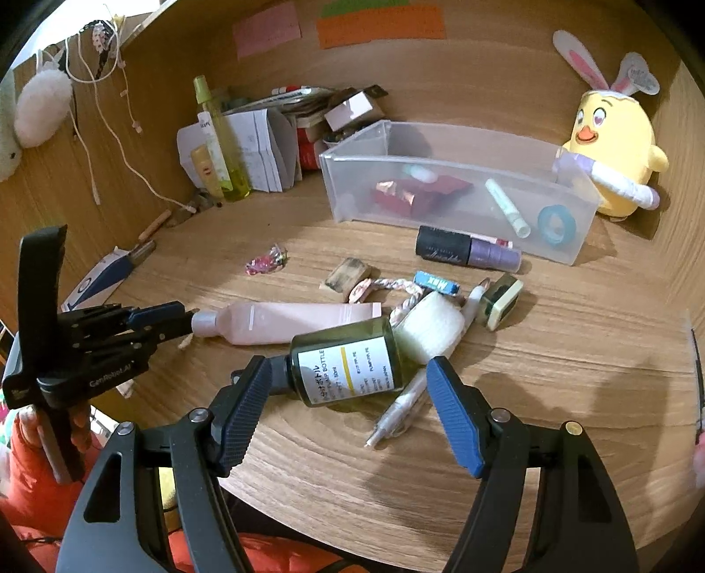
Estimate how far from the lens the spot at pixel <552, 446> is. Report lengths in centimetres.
5.6 centimetres
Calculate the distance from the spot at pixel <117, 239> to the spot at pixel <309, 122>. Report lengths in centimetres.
36.6 centimetres
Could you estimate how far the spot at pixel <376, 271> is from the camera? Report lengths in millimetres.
224 millimetres
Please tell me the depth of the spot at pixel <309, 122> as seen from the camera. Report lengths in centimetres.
34.2 centimetres
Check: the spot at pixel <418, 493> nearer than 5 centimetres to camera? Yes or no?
no
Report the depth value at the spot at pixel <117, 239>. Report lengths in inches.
12.9 inches
